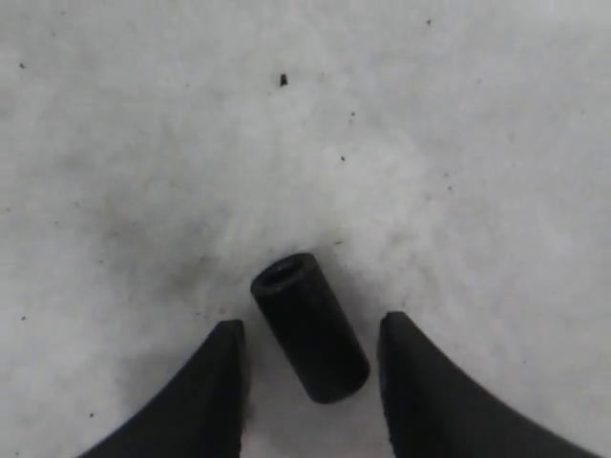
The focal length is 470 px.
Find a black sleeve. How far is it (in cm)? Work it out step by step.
Position in the image: (310, 327)
Opposite edges: (276, 262), (347, 396)
Size in pixels = √((347 − 276)² + (396 − 262)²) = 152 px
True size ≈ 3.9 cm
Distance = focal length × true size ÷ size in pixels = 470 × 3.9 ÷ 152 = 12.1 cm
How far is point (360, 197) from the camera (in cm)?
12.4
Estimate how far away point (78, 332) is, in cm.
12.5
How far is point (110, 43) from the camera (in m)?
0.109
